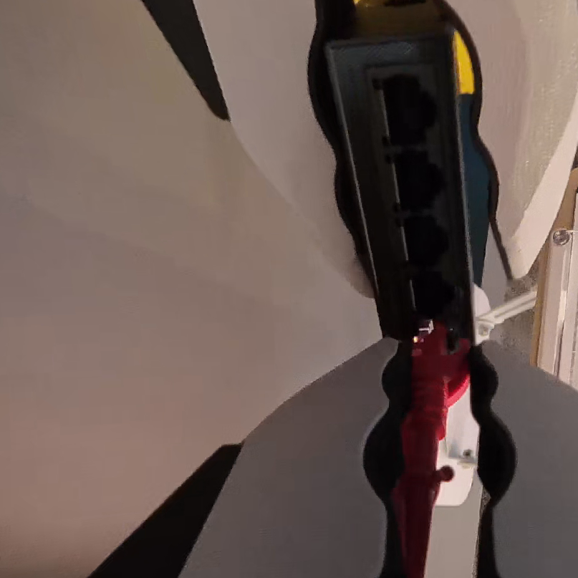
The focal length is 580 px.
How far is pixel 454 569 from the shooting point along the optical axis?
0.526 metres

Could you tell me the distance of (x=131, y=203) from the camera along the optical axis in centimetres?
32.7

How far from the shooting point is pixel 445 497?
51.3 cm

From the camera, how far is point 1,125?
0.959 feet

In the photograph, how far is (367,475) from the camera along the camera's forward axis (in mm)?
87

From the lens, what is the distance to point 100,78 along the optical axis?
12.77 inches

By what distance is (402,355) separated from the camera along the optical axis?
4.84 inches

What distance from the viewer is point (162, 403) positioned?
1.071 ft
